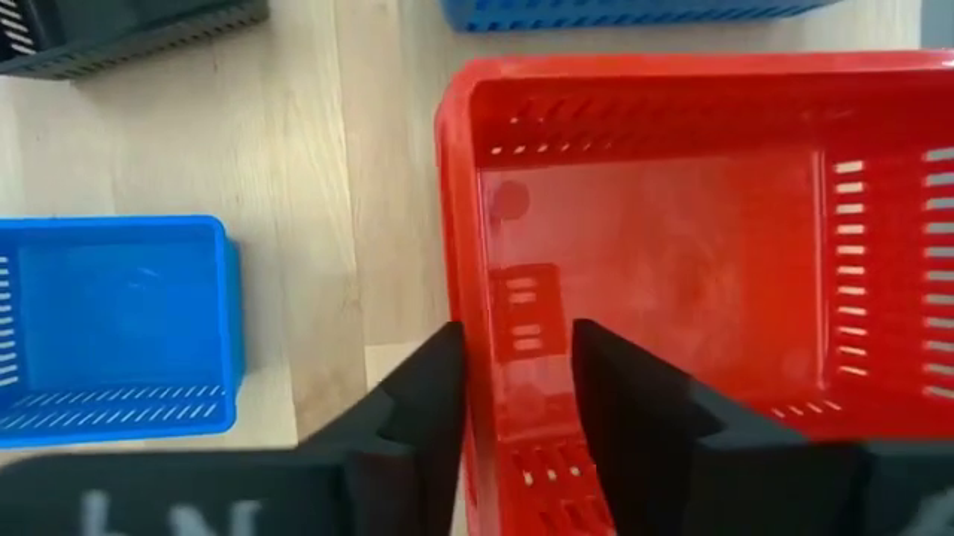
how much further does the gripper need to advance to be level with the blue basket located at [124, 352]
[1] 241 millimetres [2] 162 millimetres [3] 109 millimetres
[2] 162 millimetres
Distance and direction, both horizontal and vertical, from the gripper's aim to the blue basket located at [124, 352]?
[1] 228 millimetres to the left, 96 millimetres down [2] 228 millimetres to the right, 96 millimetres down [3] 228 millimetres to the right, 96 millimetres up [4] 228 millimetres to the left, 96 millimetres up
[1] 228 millimetres to the left, 96 millimetres down
